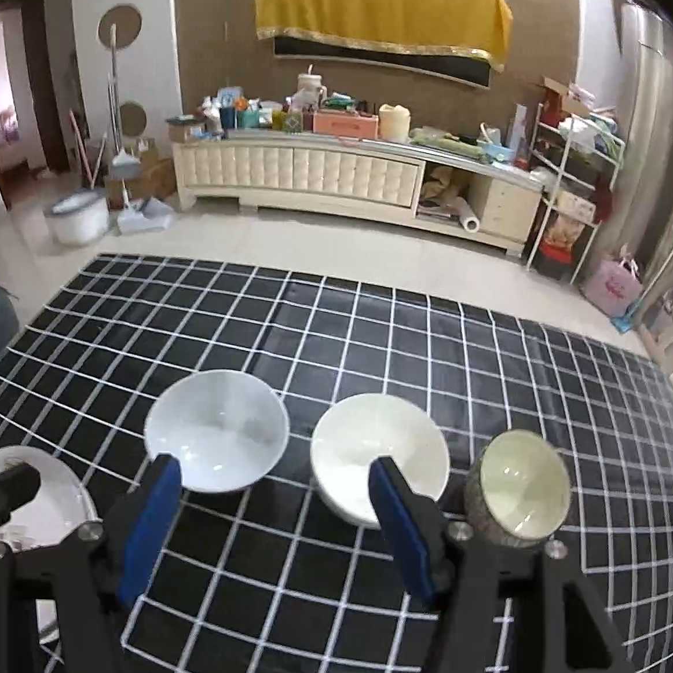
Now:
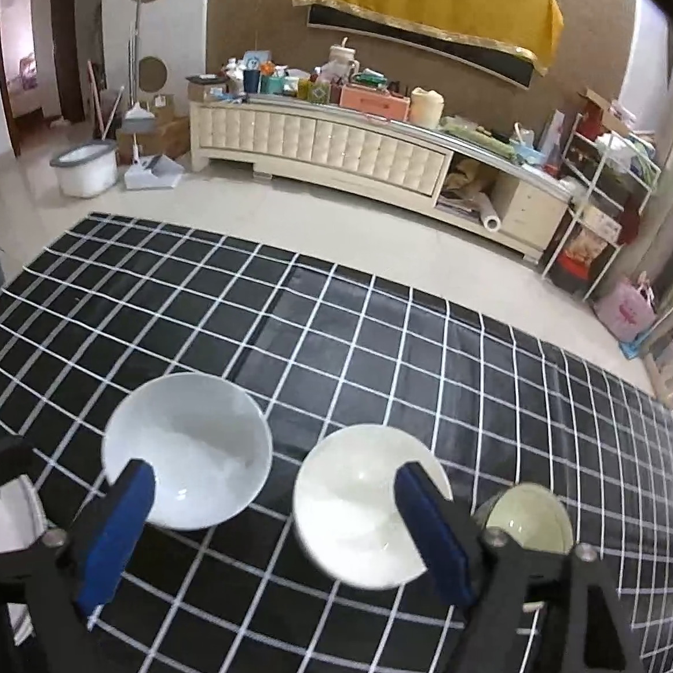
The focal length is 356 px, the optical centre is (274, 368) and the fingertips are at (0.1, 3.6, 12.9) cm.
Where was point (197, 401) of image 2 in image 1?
[220, 395]
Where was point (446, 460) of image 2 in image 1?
[441, 426]
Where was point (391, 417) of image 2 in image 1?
[389, 393]
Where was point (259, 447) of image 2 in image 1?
[277, 427]
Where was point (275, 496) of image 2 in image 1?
[295, 468]
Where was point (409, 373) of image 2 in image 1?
[399, 358]
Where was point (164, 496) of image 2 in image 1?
[198, 478]
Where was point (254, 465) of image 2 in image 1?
[274, 443]
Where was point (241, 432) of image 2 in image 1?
[260, 416]
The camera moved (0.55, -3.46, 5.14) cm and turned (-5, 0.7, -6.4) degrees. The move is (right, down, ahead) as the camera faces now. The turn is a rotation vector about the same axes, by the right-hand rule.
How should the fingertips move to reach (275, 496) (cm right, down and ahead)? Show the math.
In image 1: (295, 468)
Lens distortion: small
Corrected for the turn = (295, 468) rotated by (5, -0.7, 6.4) degrees = (281, 437)
Shift in y = 437 - 496 = -59 px
Pixels from centre = 437 - 368 = 69 px
Depth = (focal length × move down - pixels from centre × move ahead) / shift = (356 × (-3.46) - 69 × 5.14) / (-59) = (-1231.76 - 354.66) / (-59) = -1586.42 / (-59) = 26.9 cm
Right of the camera ≈ 0.1 cm
Down from the camera ≈ 10.1 cm
From the fingertips = (right, down, depth) - fingertips = (0.1, 10.1, 26.9) - (0.1, 3.6, 12.9) = (0.0, 6.5, 14.0) cm
Between the fingers? no
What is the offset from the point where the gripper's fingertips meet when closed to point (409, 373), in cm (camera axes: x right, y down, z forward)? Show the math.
In image 1: (399, 358)
Lens distortion: small
Corrected for the turn = (399, 358) rotated by (5, -0.7, 6.4) degrees = (397, 341)
Shift in y = 341 - 373 = -32 px
Pixels from centre = 341 - 368 = -27 px
Depth = (focal length × move down - pixels from centre × move ahead) / shift = (356 × (-3.46) - (-27) × 5.14) / (-32) = (-1231.76 - (-138.78)) / (-32) = -1092.98 / (-32) = 34.2 cm
Right of the camera ≈ 13.7 cm
Down from the camera ≈ 0.5 cm
From the fingertips = (right, down, depth) - fingertips = (13.7, 0.5, 34.2) - (0.1, 3.6, 12.9) = (13.6, -3.1, 21.3) cm
Between the fingers? no
